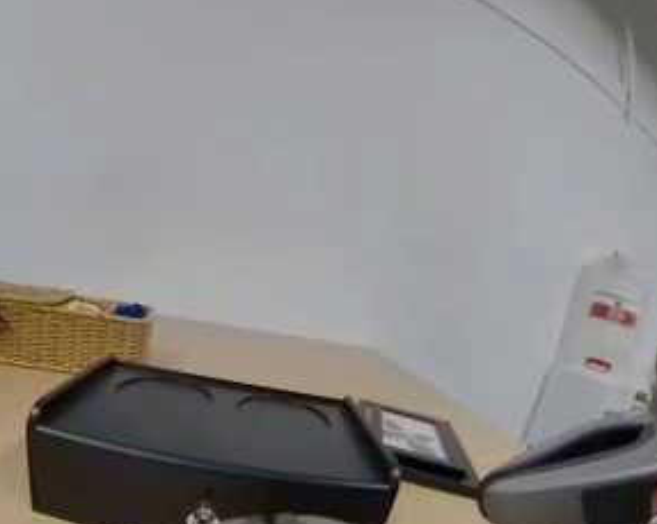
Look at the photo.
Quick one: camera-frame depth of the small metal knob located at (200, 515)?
The small metal knob located at (200, 515) has a depth from the camera of 156 mm.
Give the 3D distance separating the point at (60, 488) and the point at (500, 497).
Measured point to point, the point at (60, 488) and the point at (500, 497) are 252 mm apart.
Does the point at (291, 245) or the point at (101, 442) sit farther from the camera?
Of the point at (291, 245) and the point at (101, 442), the more remote from the camera is the point at (291, 245).
